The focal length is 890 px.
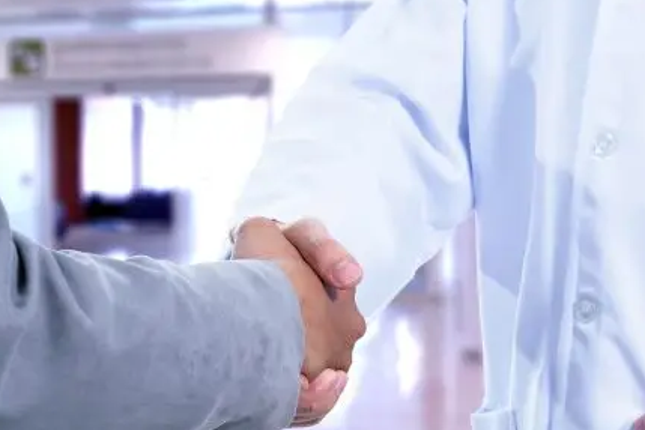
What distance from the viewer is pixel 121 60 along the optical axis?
7224 mm

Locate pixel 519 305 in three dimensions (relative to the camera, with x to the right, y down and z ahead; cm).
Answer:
(20, 9, 90)

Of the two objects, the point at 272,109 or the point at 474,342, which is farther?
the point at 272,109

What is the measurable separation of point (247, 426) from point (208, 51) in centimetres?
670

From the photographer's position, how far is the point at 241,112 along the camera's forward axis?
38.8 feet

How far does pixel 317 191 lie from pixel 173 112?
478 inches

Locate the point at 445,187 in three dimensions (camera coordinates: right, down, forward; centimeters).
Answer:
(14, -3, 99)

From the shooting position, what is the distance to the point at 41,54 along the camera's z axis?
24.5 ft

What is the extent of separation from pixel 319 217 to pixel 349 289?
13cm

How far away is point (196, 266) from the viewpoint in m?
0.63

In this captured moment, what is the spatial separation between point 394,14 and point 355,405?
3254 mm

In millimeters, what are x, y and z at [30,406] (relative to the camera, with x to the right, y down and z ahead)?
(-152, 100, 484)

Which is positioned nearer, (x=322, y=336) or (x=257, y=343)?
(x=257, y=343)

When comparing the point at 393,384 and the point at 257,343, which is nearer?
the point at 257,343

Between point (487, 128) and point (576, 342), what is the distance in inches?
9.8

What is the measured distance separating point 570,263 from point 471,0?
0.31m

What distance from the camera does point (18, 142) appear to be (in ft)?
33.1

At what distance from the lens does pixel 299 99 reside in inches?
41.0

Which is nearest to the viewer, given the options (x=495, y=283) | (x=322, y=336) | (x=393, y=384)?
(x=322, y=336)

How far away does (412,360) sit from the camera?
519cm

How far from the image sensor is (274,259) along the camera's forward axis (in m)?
0.78

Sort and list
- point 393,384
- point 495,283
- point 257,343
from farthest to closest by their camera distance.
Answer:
1. point 393,384
2. point 495,283
3. point 257,343

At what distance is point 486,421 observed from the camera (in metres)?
0.90
